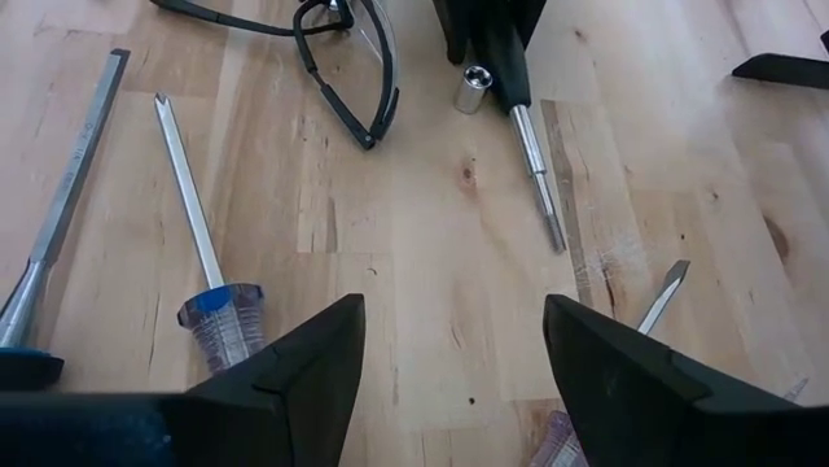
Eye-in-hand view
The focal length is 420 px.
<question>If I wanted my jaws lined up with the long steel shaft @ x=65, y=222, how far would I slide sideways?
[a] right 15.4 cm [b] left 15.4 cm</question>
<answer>[b]</answer>
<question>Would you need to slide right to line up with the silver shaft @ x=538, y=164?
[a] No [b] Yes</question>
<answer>[b]</answer>
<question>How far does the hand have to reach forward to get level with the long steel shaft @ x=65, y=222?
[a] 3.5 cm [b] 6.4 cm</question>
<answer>[b]</answer>
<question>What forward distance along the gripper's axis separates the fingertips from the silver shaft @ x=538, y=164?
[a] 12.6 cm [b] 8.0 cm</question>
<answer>[a]</answer>
